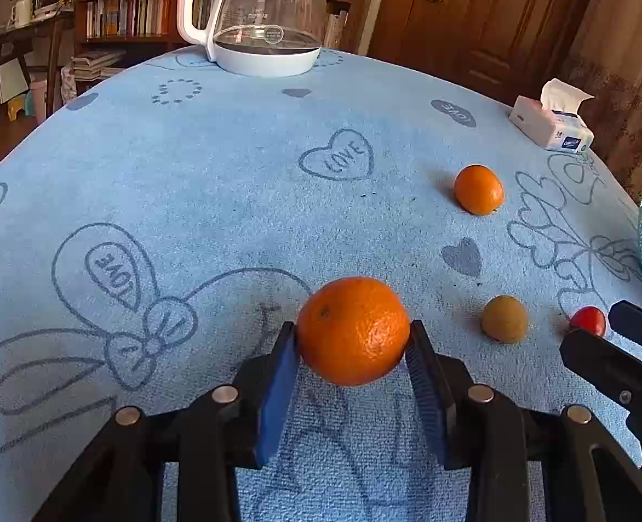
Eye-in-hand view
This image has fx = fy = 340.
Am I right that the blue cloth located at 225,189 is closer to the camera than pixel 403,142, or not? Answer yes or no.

Yes

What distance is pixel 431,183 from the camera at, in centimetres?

25.9 cm

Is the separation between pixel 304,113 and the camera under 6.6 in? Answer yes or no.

No

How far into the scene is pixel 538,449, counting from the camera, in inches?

2.4 in

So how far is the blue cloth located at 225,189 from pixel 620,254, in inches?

15.1 in

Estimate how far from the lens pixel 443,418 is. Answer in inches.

2.8 in

